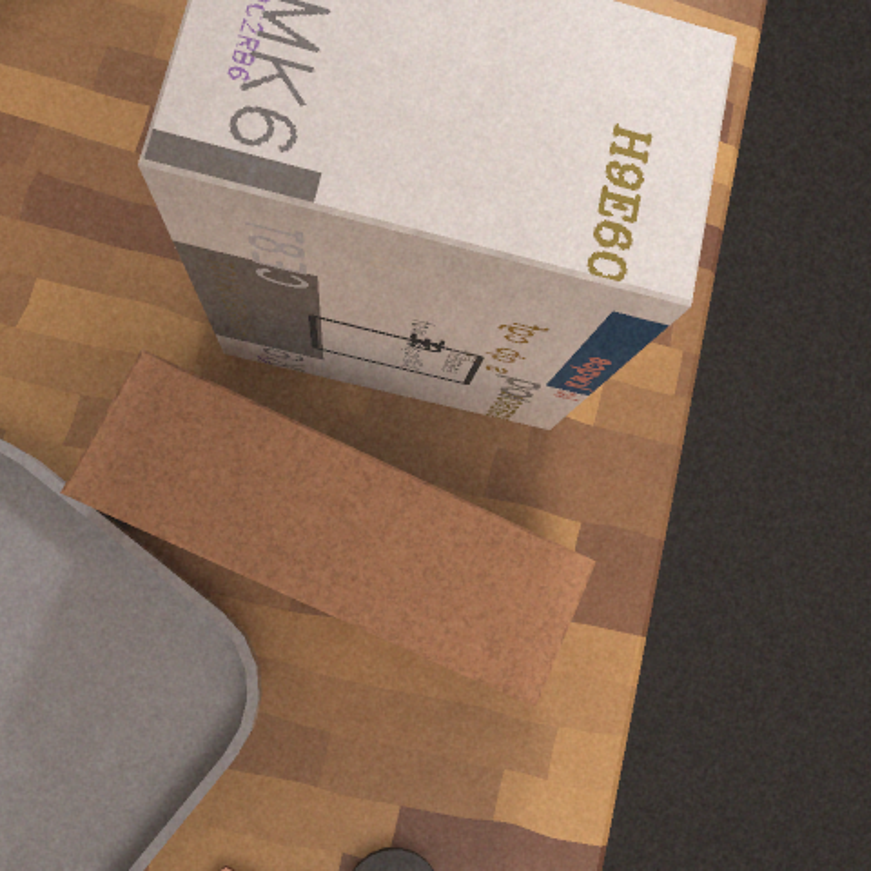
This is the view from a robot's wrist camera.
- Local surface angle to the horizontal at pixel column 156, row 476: 0°
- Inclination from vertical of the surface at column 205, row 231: 0°
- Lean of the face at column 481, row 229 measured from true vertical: 90°
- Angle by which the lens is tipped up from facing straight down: 11°
